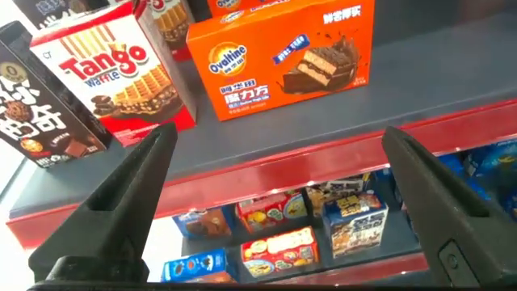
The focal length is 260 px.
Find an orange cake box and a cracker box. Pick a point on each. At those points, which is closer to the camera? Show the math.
Orange cake box: pixel (280, 52), depth ≈ 25.7 cm
Cracker box: pixel (286, 250), depth ≈ 52.7 cm
Comparison: 25.7 < 52.7
Answer: orange cake box
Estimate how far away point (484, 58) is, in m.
0.277
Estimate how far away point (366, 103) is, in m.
0.273
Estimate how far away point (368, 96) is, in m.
0.279
